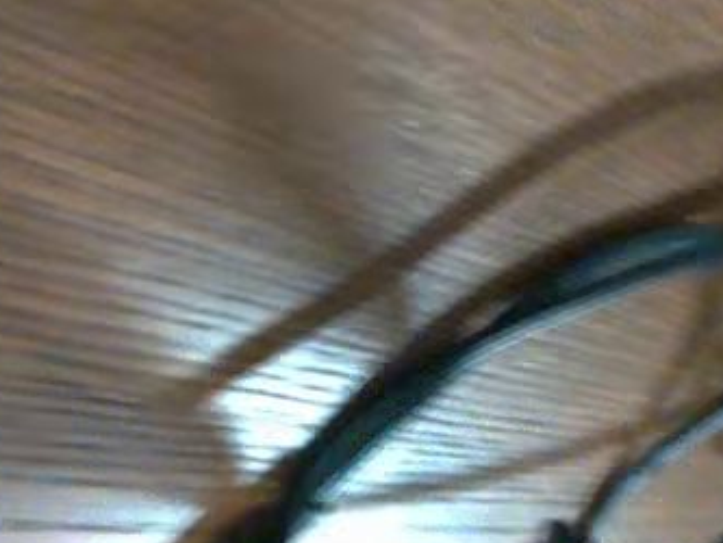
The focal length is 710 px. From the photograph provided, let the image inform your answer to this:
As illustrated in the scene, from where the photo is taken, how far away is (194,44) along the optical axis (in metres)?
0.071

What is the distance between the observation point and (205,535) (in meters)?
0.100

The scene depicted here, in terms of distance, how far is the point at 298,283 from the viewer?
87 millimetres

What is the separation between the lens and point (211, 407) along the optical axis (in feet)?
0.297

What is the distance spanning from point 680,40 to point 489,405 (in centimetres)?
6.0

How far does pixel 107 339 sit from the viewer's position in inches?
3.19

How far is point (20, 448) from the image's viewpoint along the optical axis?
8.3 cm

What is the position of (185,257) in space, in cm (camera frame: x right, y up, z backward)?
(-1.9, 0.1, -8.0)

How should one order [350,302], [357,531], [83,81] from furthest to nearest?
1. [357,531]
2. [350,302]
3. [83,81]

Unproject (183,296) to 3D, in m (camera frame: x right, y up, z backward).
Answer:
(-0.020, -0.003, -0.082)

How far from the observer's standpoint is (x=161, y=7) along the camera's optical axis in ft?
0.223

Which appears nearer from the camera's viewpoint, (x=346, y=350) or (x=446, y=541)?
(x=346, y=350)

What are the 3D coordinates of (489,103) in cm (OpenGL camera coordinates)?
(1.6, 2.0, -8.6)

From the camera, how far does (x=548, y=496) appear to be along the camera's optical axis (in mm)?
129

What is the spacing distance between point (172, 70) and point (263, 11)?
0.035ft

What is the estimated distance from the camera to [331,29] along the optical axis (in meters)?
0.075

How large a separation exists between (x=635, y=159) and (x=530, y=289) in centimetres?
2.4

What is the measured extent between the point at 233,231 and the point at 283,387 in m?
0.024

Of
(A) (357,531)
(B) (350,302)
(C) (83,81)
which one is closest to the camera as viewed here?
(C) (83,81)

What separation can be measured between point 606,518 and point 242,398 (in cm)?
9.0

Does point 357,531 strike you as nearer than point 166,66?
No

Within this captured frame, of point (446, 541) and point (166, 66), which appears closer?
point (166, 66)

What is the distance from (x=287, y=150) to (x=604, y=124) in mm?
44
